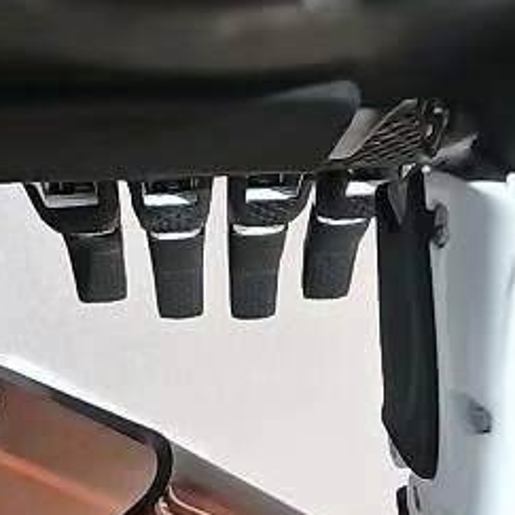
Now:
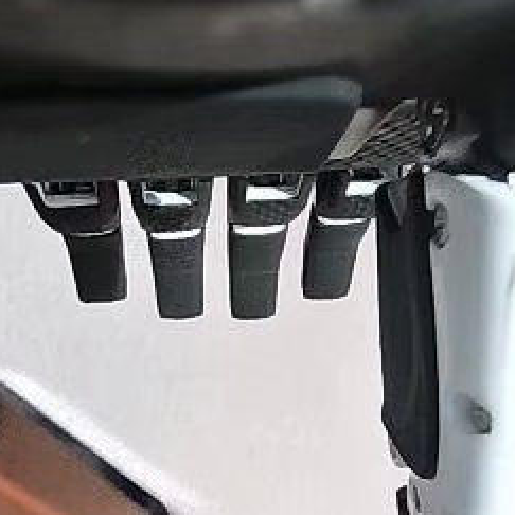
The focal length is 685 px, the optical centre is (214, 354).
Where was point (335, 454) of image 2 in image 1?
[327, 387]
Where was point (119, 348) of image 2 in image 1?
[100, 315]
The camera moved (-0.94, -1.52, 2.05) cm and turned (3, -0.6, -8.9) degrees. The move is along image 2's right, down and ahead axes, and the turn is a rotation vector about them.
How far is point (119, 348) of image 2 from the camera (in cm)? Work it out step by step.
Match in image 1: (100, 315)
Lens distortion: small
With the camera's turn undone = (100, 315) rotated by (-3, 0.6, 8.9) degrees = (112, 334)
Shift in y = 334 - 348 = -14 px
Pixels from centre = 334 - 354 = -20 px
Depth = (focal length * move down - pixels from centre * move ahead) / shift = (685 * (-1.52) - (-20) * 2.05) / (-14) = (-1041.2 - (-41)) / (-14) = -1000.2 / (-14) = 71.4 cm
